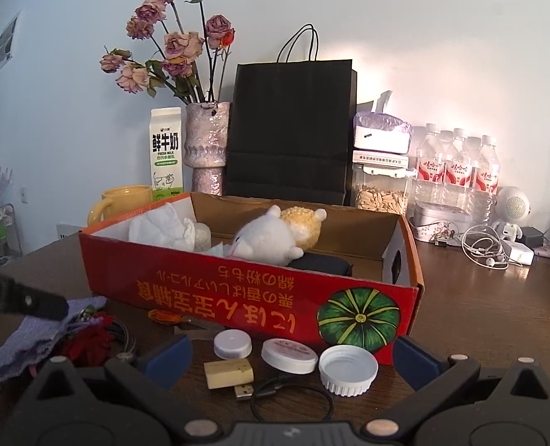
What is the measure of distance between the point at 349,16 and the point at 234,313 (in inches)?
26.96

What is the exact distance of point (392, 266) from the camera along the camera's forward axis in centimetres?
33.3

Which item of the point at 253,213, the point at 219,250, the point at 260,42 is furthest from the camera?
the point at 260,42

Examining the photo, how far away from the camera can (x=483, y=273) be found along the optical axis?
38.5 cm

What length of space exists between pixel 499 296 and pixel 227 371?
0.350m

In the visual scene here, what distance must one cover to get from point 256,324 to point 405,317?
0.113 meters

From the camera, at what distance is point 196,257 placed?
23.1 centimetres

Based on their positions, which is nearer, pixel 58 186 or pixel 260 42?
pixel 260 42

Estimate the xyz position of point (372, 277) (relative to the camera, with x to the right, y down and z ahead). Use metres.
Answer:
(0.119, 0.065, 0.360)

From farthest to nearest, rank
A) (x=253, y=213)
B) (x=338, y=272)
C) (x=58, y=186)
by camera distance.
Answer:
(x=58, y=186), (x=253, y=213), (x=338, y=272)

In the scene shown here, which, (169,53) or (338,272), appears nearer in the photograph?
(338,272)

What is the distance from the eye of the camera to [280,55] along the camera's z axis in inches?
25.89

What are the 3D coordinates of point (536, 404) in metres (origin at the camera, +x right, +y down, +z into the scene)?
(0.062, 0.041, 0.043)

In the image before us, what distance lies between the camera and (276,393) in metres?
0.183

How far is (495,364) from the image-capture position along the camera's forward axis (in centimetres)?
19.5

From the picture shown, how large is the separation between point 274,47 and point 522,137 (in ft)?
1.999

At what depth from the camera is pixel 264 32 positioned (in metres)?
0.660

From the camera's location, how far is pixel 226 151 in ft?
2.165

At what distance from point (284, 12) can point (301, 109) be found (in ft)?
1.001

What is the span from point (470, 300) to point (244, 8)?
80.4cm

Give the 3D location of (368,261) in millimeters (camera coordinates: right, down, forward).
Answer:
(128, 51, 411)

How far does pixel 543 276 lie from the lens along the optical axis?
38.2cm
